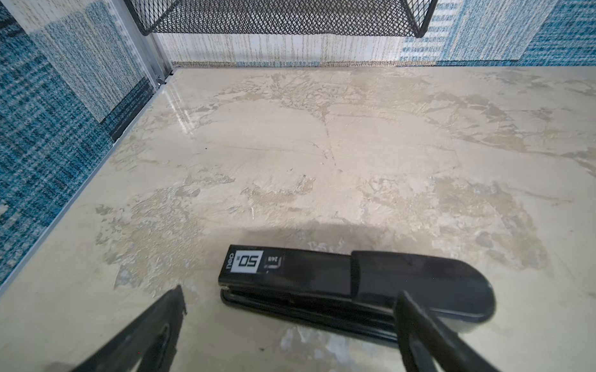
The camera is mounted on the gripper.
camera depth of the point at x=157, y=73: 381 mm.
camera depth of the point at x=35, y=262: 173 mm.
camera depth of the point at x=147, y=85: 392 mm.
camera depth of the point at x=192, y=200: 209 mm.
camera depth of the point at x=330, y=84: 326 mm.
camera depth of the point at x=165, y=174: 228 mm.
